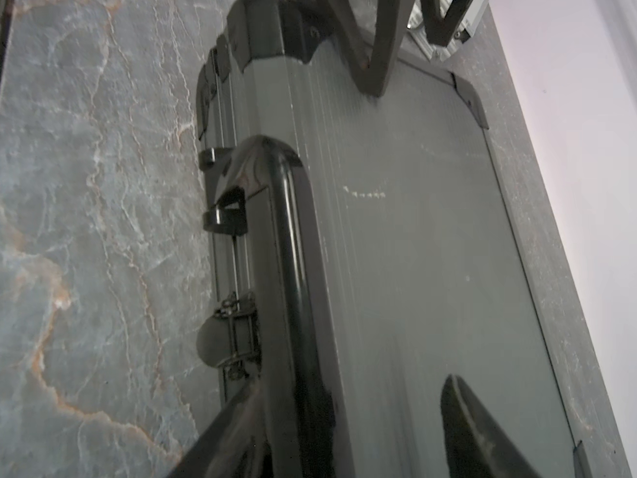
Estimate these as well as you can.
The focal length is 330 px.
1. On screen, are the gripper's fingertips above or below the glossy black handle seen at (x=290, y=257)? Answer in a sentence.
In the image, the gripper's fingertips are below the glossy black handle seen at (x=290, y=257).
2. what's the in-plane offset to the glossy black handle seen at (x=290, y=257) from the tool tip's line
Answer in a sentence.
To face the glossy black handle seen at (x=290, y=257) head-on, the hand should translate 2.1 cm to the left and 2.6 cm up.
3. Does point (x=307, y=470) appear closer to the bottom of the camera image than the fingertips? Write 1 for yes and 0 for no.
1.
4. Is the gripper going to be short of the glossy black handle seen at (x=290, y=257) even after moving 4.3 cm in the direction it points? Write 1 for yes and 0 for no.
0
